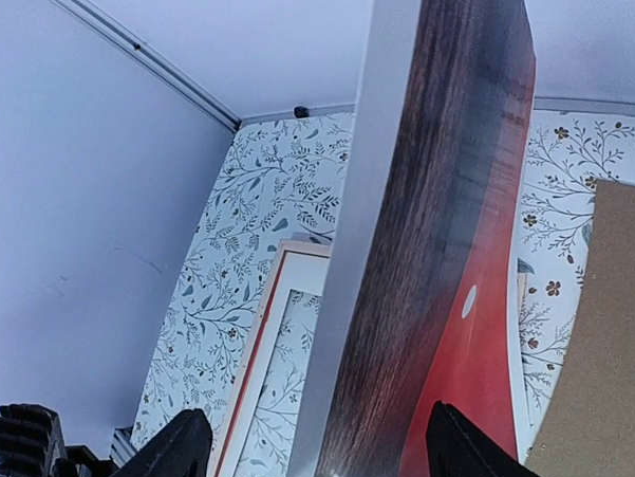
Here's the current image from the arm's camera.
Along the approach axis, how far is the brown board @ column 590, row 451 ahead of the jaws?

Approximately 2.4 inches.

To point the jaws dead-on at the brown board @ column 590, row 451, how much should they move horizontally and vertically in the gripper frame?

10.4 inches right / 7.5 inches down.

